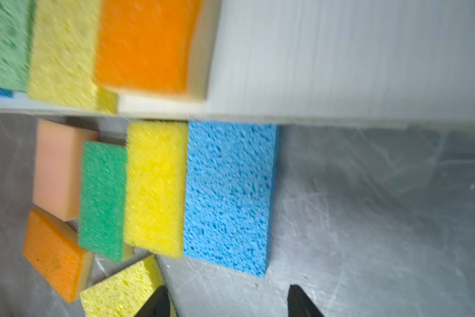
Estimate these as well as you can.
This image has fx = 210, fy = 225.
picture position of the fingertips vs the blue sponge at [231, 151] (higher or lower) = lower
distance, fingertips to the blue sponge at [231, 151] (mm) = 100
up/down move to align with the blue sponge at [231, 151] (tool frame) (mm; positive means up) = +31
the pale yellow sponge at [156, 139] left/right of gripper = left
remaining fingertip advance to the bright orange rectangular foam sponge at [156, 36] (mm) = 62
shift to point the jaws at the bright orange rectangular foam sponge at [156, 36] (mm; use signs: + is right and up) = [-34, +100]
